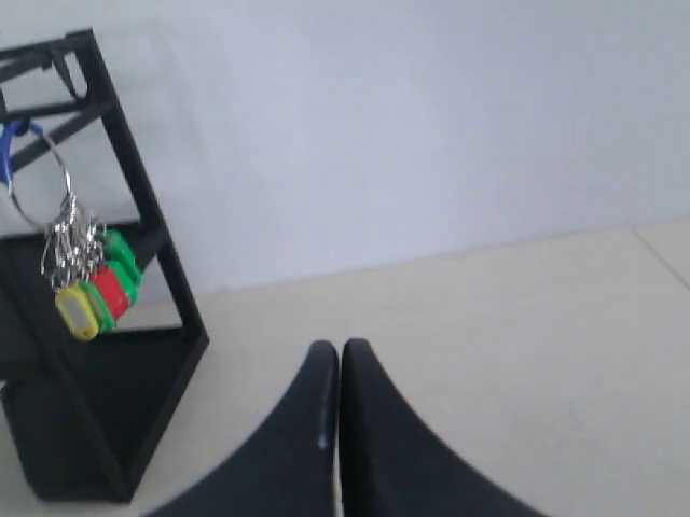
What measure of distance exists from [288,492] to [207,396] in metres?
0.593

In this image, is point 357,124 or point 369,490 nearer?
point 369,490

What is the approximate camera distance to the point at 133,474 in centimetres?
52.2

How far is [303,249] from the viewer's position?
0.762m

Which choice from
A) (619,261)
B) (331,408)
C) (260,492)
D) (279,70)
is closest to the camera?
(260,492)

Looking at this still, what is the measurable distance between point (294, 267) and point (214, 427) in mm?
267

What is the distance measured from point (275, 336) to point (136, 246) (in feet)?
0.702

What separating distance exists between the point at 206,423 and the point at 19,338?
22.2 centimetres

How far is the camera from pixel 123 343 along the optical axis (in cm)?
71.5

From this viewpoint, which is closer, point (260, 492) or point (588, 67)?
point (260, 492)

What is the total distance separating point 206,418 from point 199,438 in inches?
1.08

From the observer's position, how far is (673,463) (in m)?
0.444

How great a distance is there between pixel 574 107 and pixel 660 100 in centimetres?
10.4

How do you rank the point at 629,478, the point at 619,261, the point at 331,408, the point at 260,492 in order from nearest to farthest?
the point at 260,492
the point at 331,408
the point at 629,478
the point at 619,261

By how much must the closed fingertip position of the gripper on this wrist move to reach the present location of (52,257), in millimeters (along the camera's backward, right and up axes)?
(-330, -244, 14)

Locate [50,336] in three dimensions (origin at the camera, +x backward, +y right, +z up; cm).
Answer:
(-42.9, -23.5, -8.0)

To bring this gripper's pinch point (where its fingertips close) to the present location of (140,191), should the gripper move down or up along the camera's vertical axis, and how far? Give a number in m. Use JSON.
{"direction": "up", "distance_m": 0.082}

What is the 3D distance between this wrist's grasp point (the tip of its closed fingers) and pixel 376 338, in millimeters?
535

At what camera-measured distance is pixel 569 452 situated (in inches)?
18.52

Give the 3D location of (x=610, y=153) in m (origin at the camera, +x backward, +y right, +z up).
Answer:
(-0.692, 0.345, 0.108)

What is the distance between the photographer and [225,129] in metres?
0.672

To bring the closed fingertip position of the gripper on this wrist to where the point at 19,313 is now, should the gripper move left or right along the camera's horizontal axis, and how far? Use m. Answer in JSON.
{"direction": "left", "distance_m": 0.248}

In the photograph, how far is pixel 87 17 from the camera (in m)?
0.606

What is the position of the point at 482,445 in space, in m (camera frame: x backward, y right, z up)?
(-0.493, 0.128, -0.193)

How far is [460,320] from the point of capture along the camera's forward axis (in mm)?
646

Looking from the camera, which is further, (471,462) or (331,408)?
(471,462)

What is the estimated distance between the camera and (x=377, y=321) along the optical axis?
673 mm
